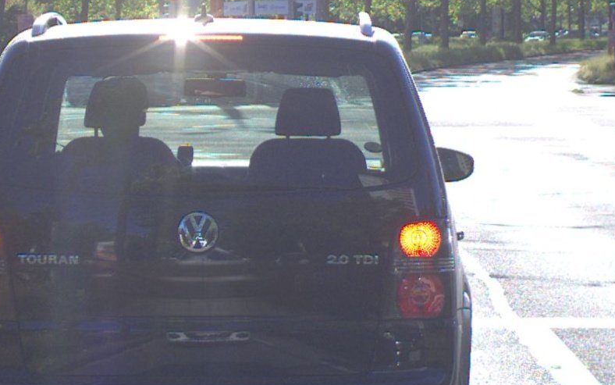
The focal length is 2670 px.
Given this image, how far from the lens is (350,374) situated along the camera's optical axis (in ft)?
26.4

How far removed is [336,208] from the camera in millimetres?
7958

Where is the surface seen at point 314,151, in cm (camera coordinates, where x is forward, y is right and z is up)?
(806, 2, 12)

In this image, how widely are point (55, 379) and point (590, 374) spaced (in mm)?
5162

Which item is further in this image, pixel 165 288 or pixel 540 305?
pixel 540 305

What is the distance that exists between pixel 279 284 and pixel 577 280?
33.5 ft

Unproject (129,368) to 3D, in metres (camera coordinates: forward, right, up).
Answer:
(8.03, -0.53, -0.52)

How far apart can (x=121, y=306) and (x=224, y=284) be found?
1.04 ft

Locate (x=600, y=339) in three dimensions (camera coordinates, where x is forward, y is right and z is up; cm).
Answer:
(1428, 156, -77)

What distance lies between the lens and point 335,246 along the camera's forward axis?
798 centimetres

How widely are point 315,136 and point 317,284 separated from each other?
0.45 m

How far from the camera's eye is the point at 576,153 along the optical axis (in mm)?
40090

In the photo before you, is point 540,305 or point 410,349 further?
point 540,305

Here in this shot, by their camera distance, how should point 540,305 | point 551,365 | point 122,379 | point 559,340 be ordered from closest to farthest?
point 122,379 < point 551,365 < point 559,340 < point 540,305

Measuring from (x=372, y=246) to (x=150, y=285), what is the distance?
26.7 inches

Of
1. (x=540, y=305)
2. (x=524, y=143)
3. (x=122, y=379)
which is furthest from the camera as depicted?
(x=524, y=143)

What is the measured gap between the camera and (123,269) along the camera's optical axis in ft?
26.3

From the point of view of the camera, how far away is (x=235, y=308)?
8080mm

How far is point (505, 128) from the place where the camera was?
46755mm

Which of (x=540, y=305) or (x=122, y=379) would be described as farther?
(x=540, y=305)

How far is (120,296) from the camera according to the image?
771 cm

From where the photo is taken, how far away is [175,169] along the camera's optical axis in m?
9.78

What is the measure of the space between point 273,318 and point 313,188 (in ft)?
1.34
